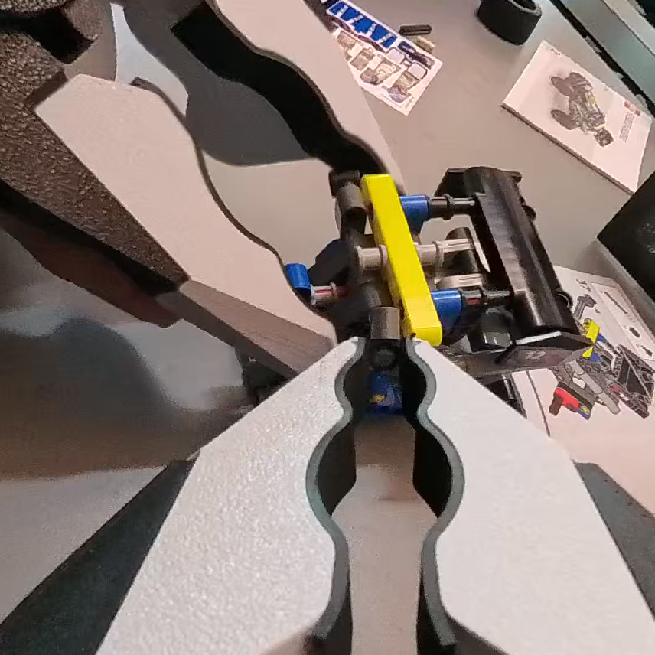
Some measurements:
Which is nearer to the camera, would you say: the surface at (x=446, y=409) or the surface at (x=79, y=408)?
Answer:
surface at (x=446, y=409)
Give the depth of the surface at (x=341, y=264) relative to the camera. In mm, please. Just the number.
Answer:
176
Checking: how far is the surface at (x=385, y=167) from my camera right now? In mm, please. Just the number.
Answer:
185
